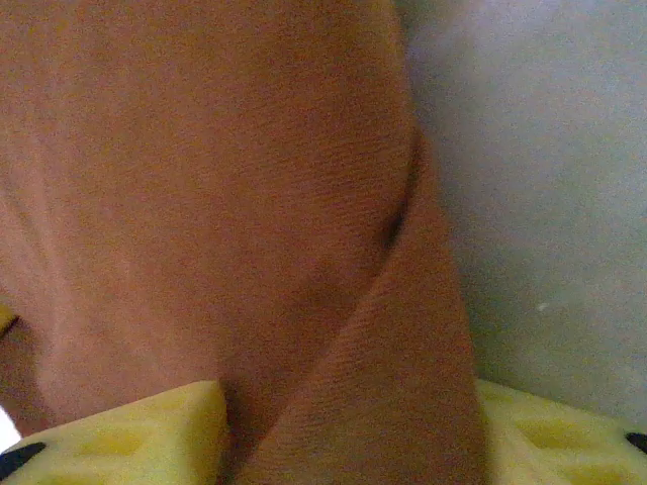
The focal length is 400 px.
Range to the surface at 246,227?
3.3in.

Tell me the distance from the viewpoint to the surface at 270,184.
3.1in.

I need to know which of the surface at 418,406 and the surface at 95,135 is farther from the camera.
The surface at 95,135.

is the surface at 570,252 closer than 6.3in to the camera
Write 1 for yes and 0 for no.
1

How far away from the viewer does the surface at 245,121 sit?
3.0in.

